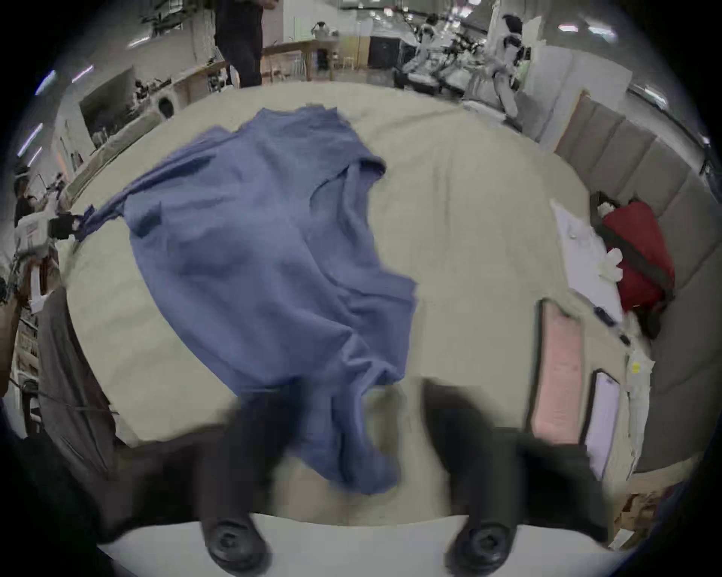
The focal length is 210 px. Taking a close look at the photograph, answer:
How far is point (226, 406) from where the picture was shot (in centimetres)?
11.4

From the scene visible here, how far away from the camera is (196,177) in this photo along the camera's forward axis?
0.19 m

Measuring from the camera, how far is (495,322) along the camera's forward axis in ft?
0.51

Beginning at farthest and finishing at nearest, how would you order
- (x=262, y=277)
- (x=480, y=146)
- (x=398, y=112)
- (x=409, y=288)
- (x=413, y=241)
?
1. (x=398, y=112)
2. (x=480, y=146)
3. (x=413, y=241)
4. (x=409, y=288)
5. (x=262, y=277)

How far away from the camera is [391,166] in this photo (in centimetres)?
24.6

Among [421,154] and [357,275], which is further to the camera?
[421,154]

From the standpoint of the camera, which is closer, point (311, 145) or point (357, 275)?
point (357, 275)

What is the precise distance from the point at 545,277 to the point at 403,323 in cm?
18.8

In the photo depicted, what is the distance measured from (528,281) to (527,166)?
1.210 feet

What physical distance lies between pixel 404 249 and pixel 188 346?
19.1 cm

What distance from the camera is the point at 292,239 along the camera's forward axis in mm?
158

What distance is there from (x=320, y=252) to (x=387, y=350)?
3.42 inches

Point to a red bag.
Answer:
(641, 258)

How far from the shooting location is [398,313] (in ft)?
0.48

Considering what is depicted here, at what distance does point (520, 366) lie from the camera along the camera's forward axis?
13.8 cm

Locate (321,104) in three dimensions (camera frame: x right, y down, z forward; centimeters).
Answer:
(-10.0, -46.2, 39.7)

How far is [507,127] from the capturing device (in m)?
0.54

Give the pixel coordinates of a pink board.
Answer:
(556,370)

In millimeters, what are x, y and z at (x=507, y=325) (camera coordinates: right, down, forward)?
(126, 31, 155)
